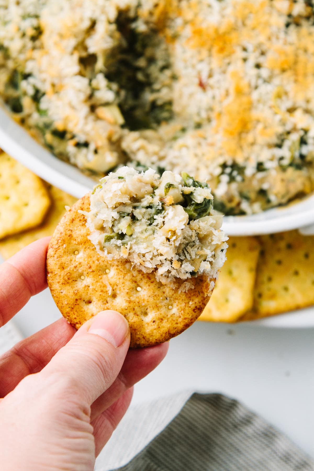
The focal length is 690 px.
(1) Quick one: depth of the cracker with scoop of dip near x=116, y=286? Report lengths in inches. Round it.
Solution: 10
